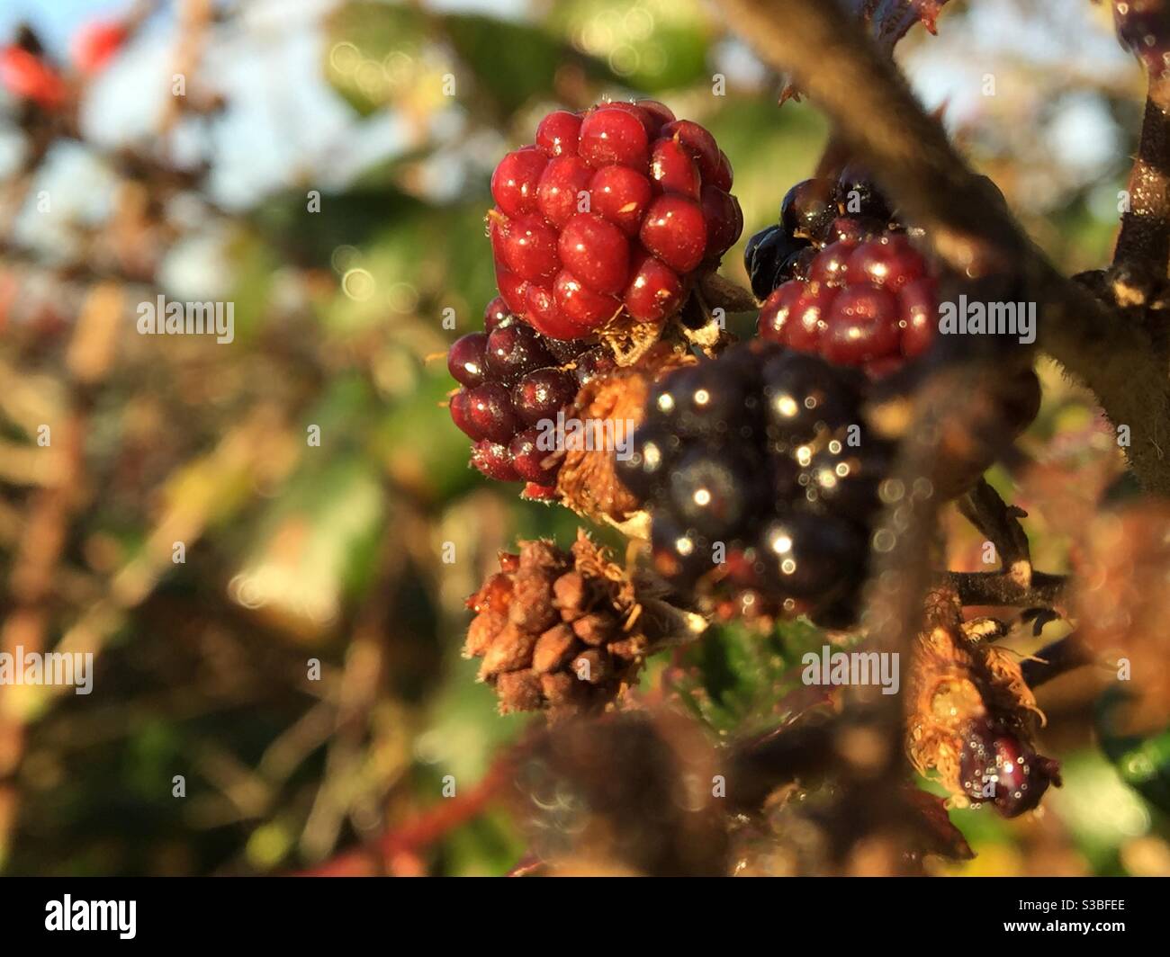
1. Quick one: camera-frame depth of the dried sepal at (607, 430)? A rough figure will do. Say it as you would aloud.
one hundred twelve millimetres
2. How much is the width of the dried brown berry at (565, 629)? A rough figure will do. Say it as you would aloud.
eleven millimetres
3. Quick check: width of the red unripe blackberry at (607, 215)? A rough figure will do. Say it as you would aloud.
sixteen millimetres
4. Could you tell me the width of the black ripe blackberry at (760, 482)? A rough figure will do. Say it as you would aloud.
sixteen millimetres
